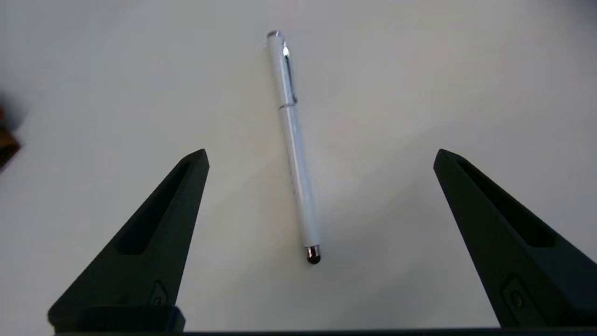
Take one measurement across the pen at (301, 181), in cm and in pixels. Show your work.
Real size: about 14.6 cm
Edges: (274, 30), (316, 263)
Size in pixels = sqrt((316 - 274)^2 + (263 - 30)^2) = 237 px
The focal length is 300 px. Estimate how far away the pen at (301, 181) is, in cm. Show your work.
Depth = focal length * real size / size in pixels = 300 * 14.6 / 237 = 18.5 cm
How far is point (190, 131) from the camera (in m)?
0.191
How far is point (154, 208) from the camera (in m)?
0.088
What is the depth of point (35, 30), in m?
0.205
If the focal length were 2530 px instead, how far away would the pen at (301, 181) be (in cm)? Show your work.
Depth = focal length * real size / size in pixels = 2530 * 14.6 / 237 = 155.9 cm
